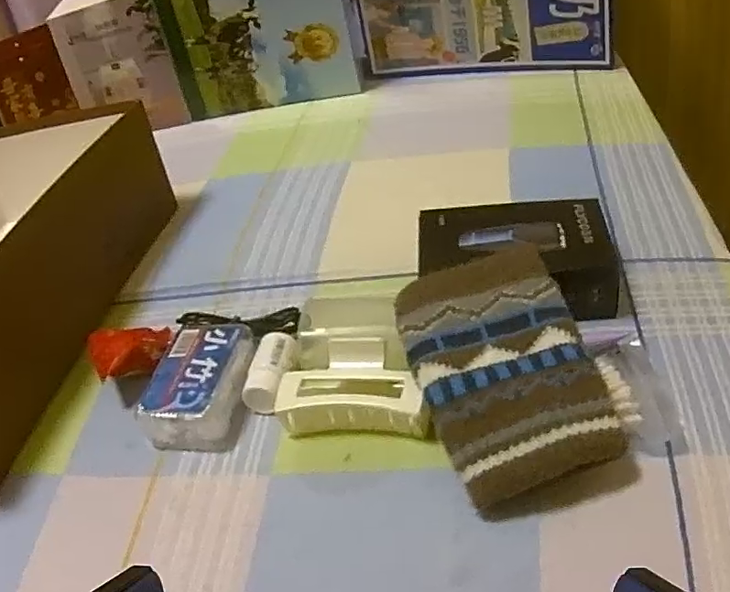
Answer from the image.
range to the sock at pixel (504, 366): 13.6 in
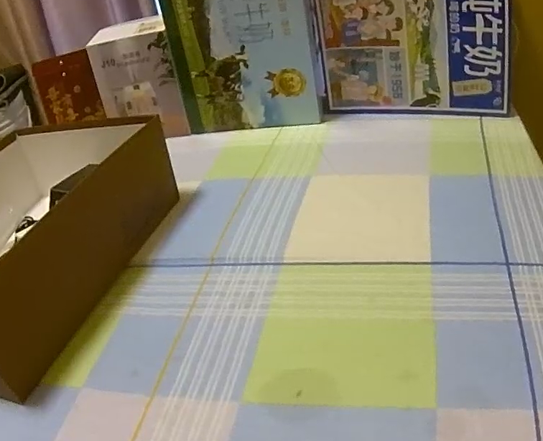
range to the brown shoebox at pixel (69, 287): 18.8 in
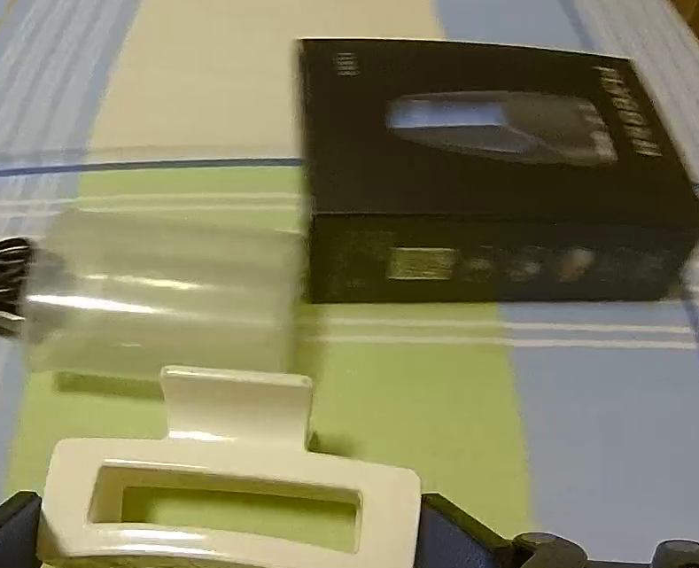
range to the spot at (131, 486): 5.7 in
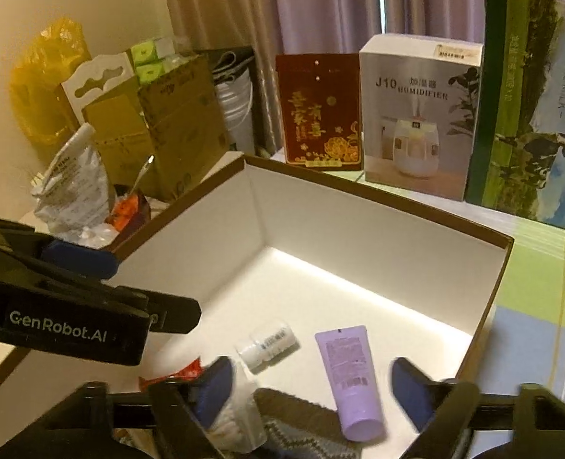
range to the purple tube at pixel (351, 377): 9.2 in
